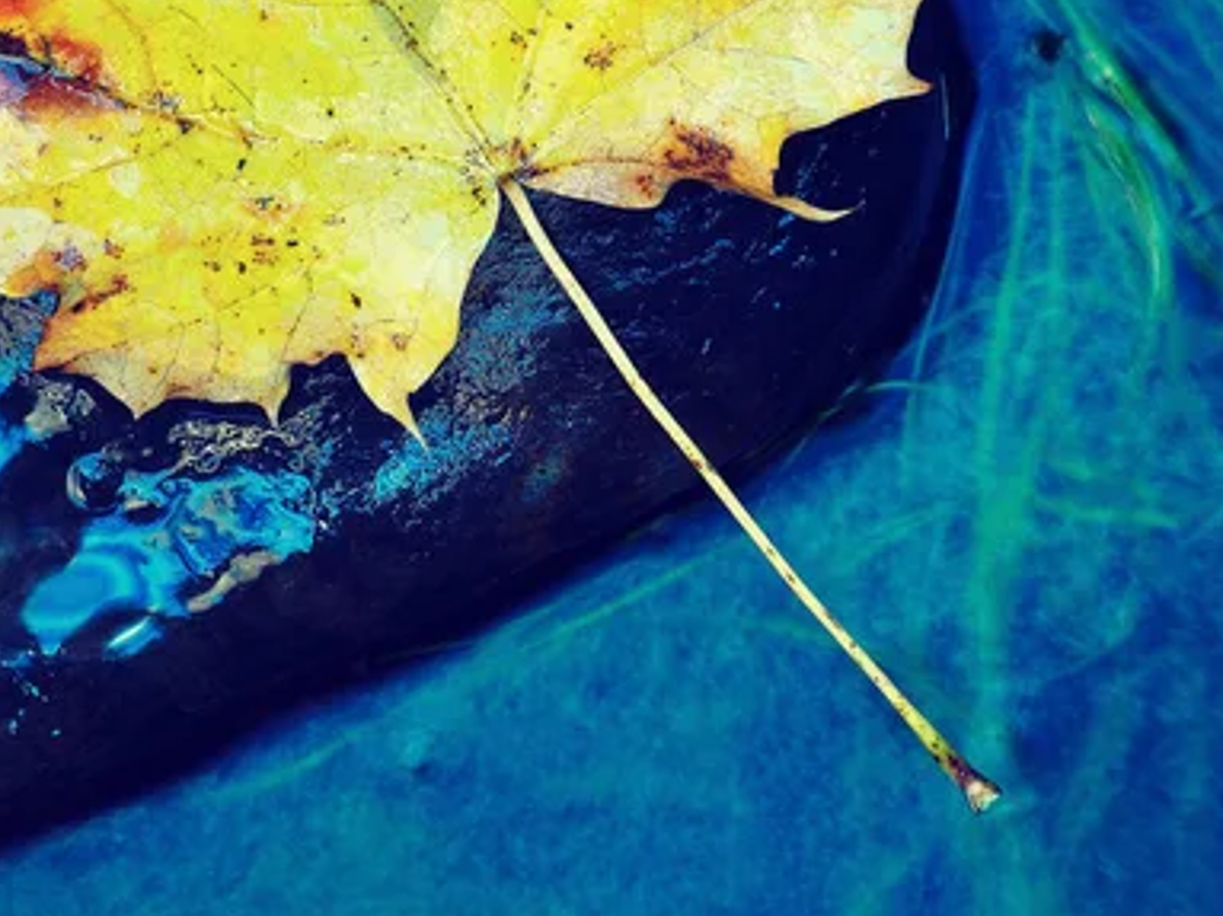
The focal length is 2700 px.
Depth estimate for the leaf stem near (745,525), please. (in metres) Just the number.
0.330
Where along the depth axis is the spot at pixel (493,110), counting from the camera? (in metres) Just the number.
0.325
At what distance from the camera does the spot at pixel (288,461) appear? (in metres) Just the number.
0.363
